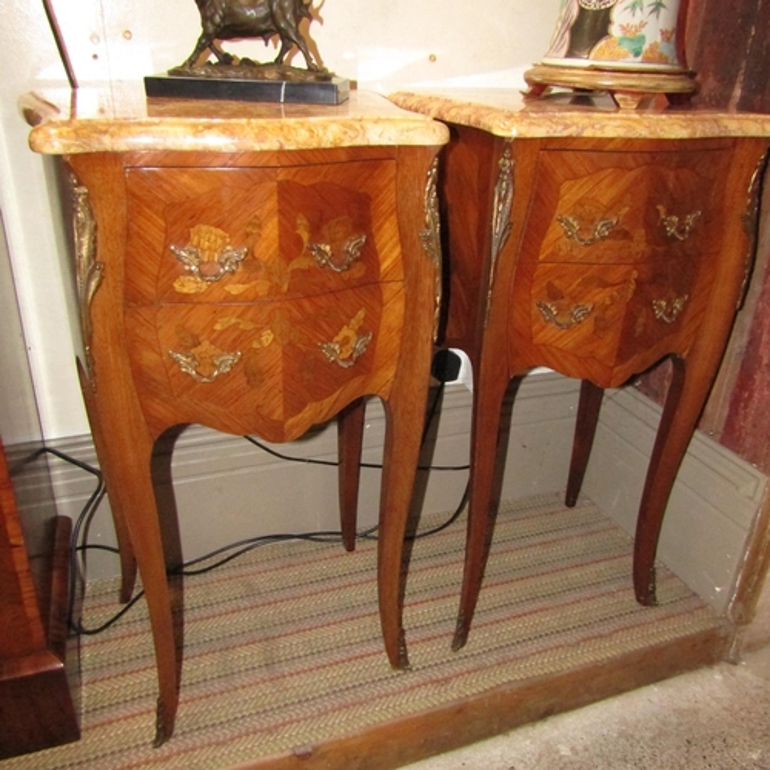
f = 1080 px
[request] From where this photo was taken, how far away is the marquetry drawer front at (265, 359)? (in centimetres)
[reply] 113.7 centimetres
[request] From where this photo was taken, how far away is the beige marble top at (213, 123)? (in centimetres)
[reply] 102.0 centimetres
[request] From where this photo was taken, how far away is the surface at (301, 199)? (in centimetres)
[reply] 107.7 centimetres
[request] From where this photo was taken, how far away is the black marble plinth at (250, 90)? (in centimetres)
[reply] 116.9 centimetres
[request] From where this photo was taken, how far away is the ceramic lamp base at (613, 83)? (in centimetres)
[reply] 126.0 centimetres
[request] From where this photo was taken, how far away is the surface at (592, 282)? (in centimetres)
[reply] 126.1 centimetres
